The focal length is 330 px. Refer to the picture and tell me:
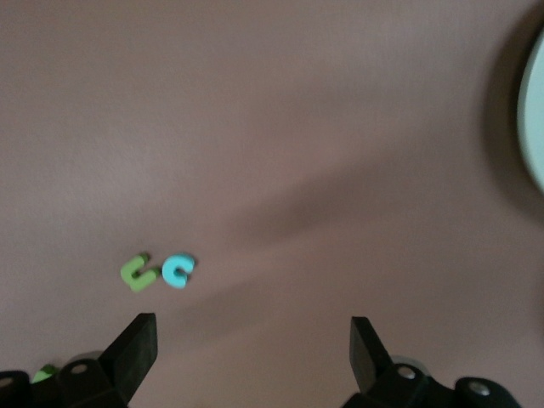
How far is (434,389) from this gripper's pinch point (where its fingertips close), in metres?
0.087

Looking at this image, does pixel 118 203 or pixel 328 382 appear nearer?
pixel 118 203

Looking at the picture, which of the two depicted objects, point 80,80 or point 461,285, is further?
point 461,285

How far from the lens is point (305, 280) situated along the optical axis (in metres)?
0.274

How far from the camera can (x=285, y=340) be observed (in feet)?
0.936

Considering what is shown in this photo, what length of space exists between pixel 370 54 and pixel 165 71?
14.9cm

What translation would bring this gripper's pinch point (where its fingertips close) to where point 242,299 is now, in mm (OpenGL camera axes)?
(-16, -15, -111)

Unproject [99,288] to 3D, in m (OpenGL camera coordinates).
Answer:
(-0.144, -0.066, -0.268)

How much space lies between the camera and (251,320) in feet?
0.918

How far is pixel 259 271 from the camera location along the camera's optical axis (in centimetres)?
27.1

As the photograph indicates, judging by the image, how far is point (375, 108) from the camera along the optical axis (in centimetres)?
24.8

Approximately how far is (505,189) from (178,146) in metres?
0.262

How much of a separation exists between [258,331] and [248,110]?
18.3 centimetres

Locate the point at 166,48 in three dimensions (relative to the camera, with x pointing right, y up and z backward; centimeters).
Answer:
(-7.7, 11.4, -23.3)

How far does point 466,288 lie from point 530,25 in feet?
0.684

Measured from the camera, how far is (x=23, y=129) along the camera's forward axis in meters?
0.240

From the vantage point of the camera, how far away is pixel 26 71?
0.761 feet

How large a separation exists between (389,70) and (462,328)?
22.9 cm

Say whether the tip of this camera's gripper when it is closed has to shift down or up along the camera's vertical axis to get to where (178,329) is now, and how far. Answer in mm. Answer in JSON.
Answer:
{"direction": "down", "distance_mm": 41}

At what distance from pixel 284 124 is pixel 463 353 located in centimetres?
25.9

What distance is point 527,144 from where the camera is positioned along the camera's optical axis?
0.236 metres

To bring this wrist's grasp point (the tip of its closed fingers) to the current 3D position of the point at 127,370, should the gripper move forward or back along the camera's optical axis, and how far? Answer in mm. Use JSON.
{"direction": "back", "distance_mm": 42}

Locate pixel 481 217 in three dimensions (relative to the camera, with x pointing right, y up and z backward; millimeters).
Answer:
(170, -8, -269)

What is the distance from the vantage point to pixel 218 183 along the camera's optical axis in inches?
10.02

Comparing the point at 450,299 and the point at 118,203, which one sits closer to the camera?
the point at 118,203
